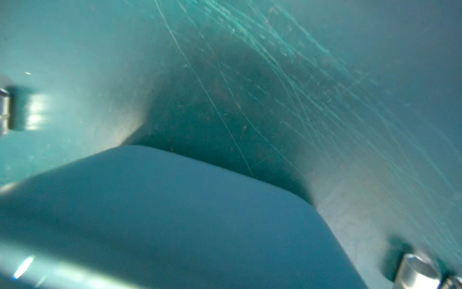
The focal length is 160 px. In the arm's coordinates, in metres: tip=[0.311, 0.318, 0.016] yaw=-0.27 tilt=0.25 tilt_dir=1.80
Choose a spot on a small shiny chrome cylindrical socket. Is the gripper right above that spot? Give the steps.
Small shiny chrome cylindrical socket: pixel (417, 275)
Going straight down, the gripper lands at: (231, 229)
Offset right in the picture ≈ 0.099 m
Offset up in the picture ≈ -0.011 m
Picture right, in the arm's axes = (cos(yaw), sin(yaw)) = (cos(-0.27), sin(-0.27)) = (0.964, -0.267)
Picture up, in the arm's axes = (-sin(yaw), cos(yaw)) = (0.267, 0.964)
Move = offset right × picture right + offset up × picture up = 0.099 × (0.964, -0.267) + (-0.011) × (0.267, 0.964) = (0.092, -0.037) m
New position = tip + move = (0.311, 0.318) + (0.092, -0.037) = (0.403, 0.281) m
Length of the move = √(0.092² + (-0.037)²) = 0.099 m
Lined up (within 0.02 m)? 0.099 ≥ 0.02, so no
